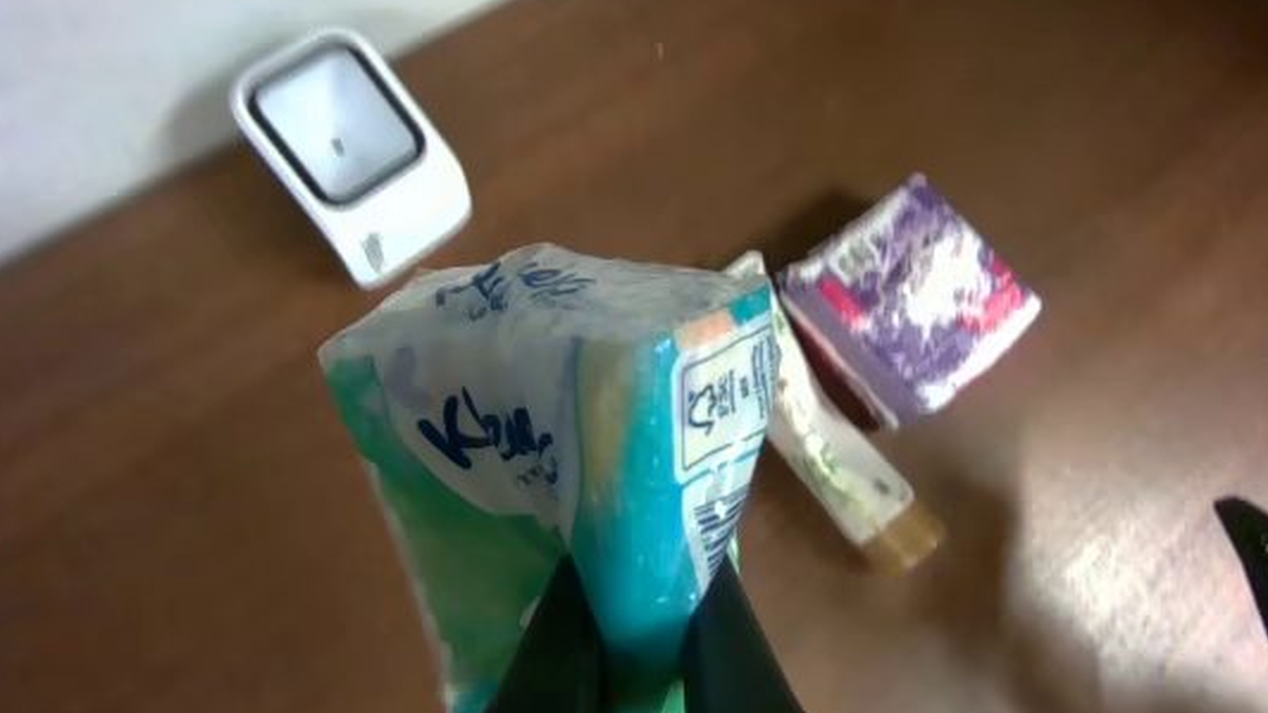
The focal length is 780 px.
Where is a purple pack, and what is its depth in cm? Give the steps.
Pixel: (906, 304)
Edge pixels: (847, 227), (972, 377)
Size in the image = sqrt((972 - 847)^2 + (377 - 227)^2) = 195 px
Actual size ≈ 12.2 cm
Distance = focal length * actual size / size in the image = 780 * 12.2 / 195 = 48.8 cm
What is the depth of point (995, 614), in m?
0.492
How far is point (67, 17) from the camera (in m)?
0.371
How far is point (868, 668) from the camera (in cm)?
46.7
